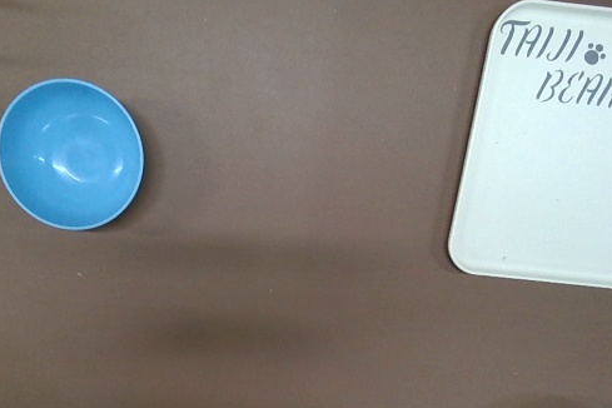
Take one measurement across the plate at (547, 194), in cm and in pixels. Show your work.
Actual size ~ 27.0 cm
Edge pixels: (541, 281), (569, 4)
Size in pixels = sqrt((569 - 541)**2 + (281 - 4)**2) = 278 px
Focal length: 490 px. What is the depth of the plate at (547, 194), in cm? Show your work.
Distance from the camera = focal length * actual size / size in pixels = 490 * 27.0 / 278 = 47.6 cm
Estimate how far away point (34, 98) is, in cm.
43.5
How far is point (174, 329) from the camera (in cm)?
53.4
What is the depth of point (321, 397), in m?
0.552
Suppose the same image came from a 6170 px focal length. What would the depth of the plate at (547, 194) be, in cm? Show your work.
Distance from the camera = focal length * actual size / size in pixels = 6170 * 27.0 / 278 = 599.2 cm
